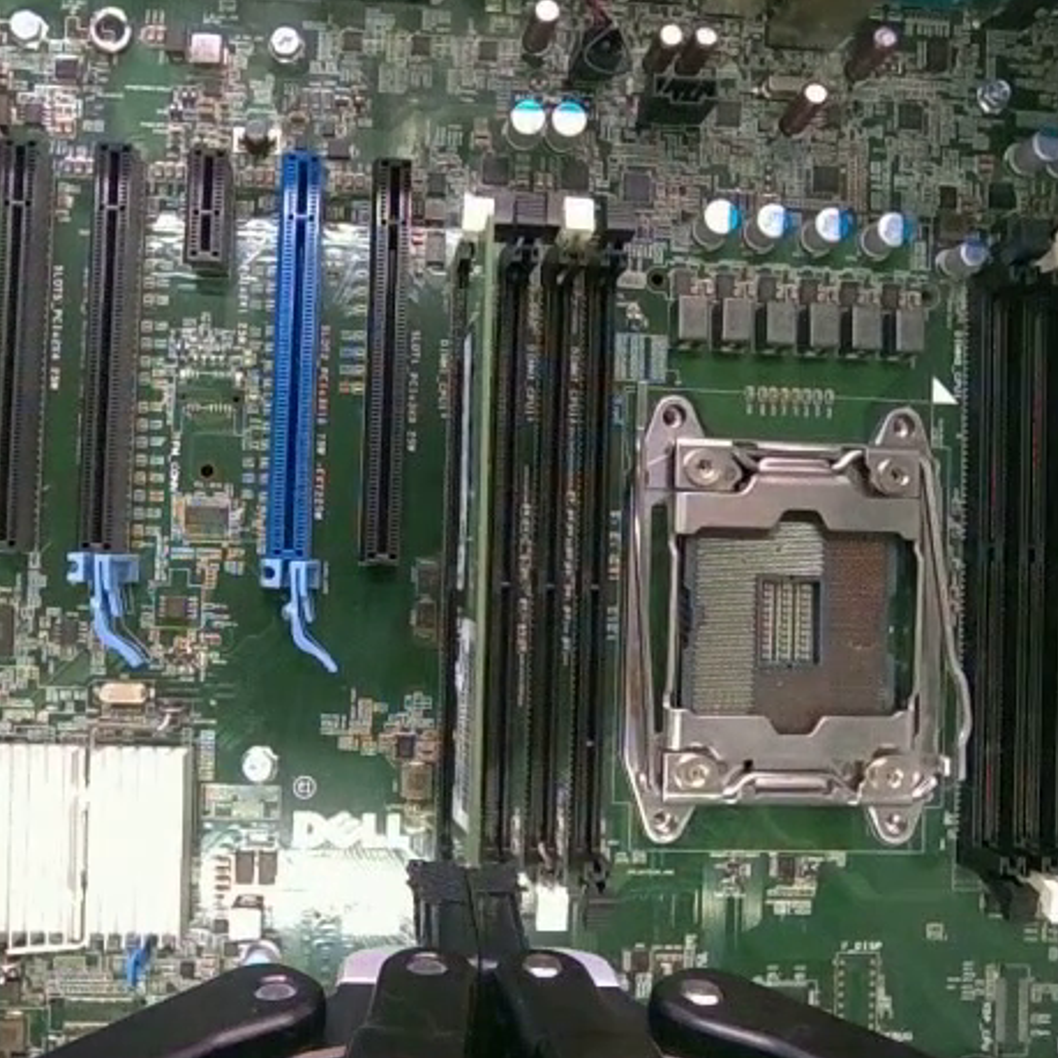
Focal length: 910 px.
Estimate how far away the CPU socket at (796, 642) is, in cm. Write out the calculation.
Actual span: about 8.3 cm
Endpoints: (794, 802), (800, 444)
Apparent span = sqrt((800 - 794)^2 + (802 - 444)^2) = 358 px
Distance = focal length * actual span / apparent span = 910 * 8.3 / 358 = 21.1 cm
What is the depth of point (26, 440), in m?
0.202
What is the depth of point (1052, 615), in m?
0.215
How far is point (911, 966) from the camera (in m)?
0.214
